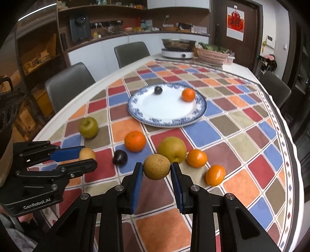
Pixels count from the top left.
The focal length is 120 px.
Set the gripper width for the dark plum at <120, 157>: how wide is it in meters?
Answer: 0.024 metres.
